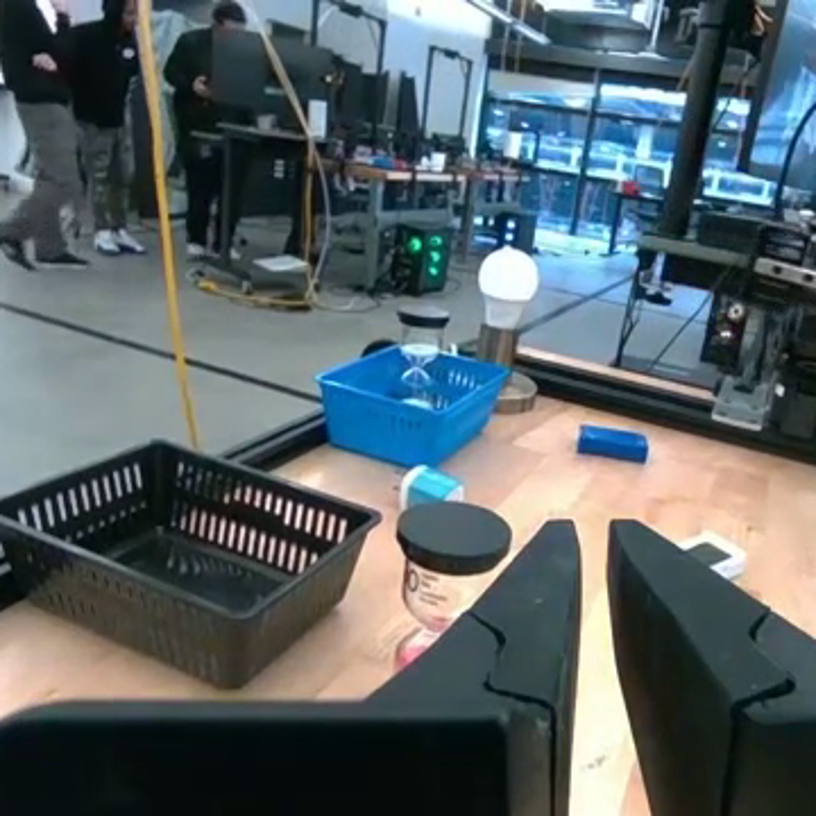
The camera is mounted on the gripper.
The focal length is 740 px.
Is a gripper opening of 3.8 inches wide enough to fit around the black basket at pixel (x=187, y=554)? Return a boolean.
false
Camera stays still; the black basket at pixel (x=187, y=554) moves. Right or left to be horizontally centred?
right
